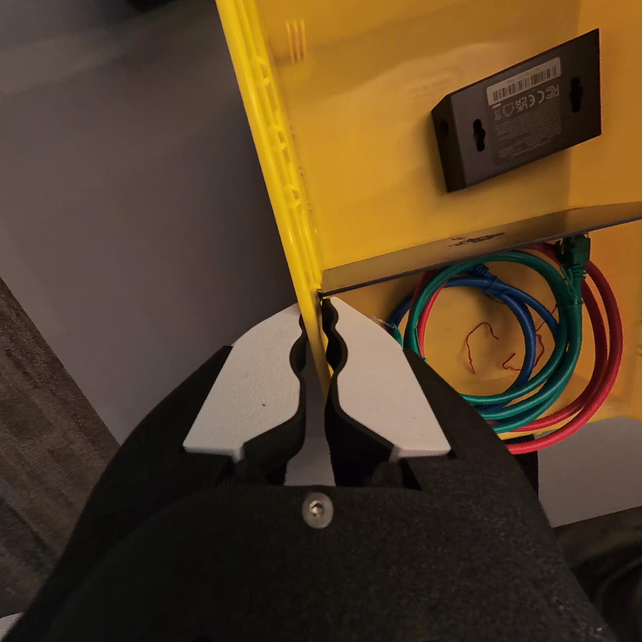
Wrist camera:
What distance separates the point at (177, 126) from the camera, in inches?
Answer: 6.9 in.
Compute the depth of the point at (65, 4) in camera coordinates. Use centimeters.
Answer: 15.4 cm.
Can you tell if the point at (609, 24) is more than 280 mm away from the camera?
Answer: Nope.
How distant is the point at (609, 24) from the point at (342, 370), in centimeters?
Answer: 24.7 cm.
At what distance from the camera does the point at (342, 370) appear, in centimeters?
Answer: 8.5 cm.
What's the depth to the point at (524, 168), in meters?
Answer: 0.181 m.
